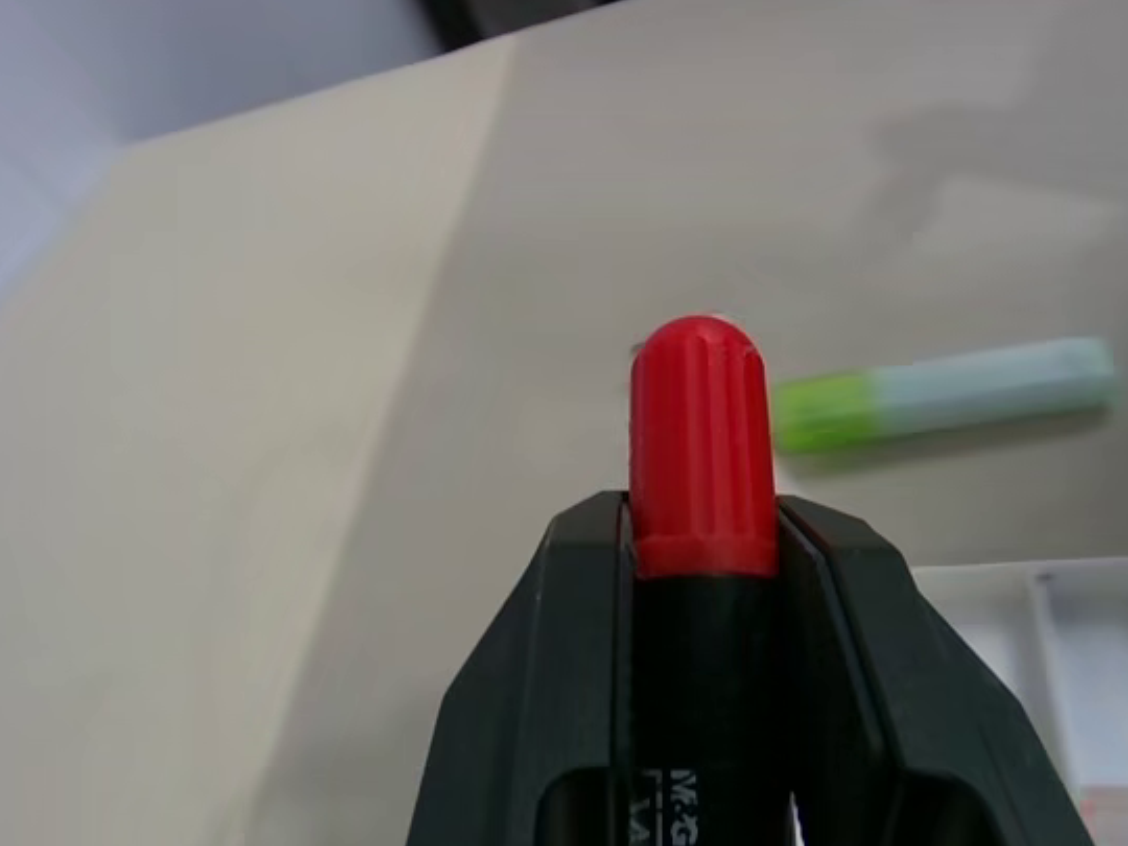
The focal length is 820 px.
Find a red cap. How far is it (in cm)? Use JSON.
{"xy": [702, 485], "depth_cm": 9.0}
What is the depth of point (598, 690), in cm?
6.3
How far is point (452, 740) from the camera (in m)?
0.062
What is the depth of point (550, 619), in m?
0.069
